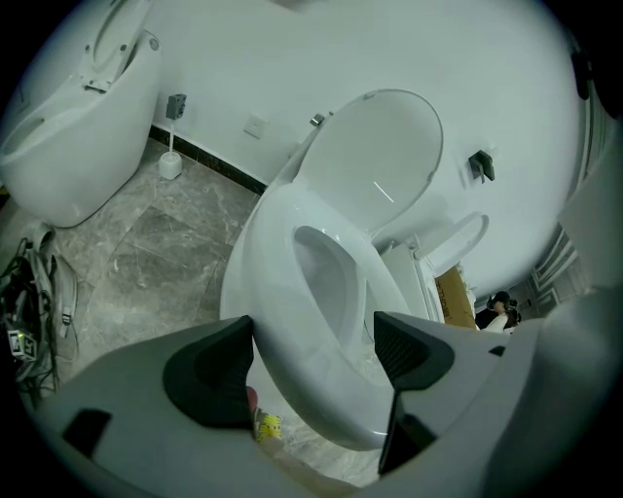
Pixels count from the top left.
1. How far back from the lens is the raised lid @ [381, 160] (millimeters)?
343 mm
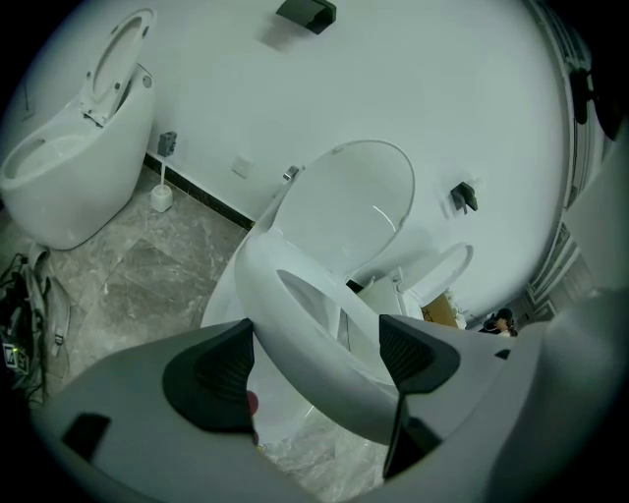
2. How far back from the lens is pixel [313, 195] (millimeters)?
384 mm
